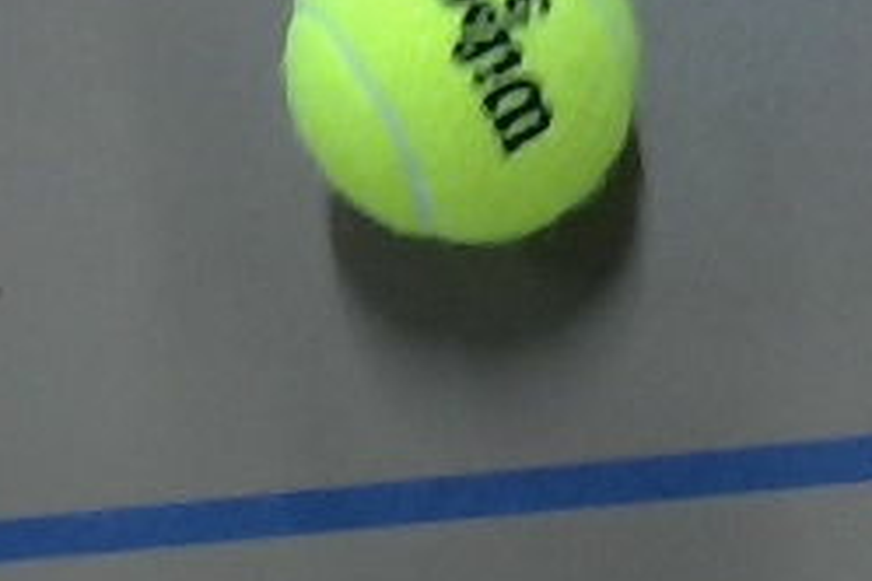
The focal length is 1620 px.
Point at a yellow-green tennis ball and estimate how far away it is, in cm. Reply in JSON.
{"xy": [464, 33], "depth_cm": 30.6}
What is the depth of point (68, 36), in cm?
37.7
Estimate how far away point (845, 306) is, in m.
0.356
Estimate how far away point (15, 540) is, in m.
0.380
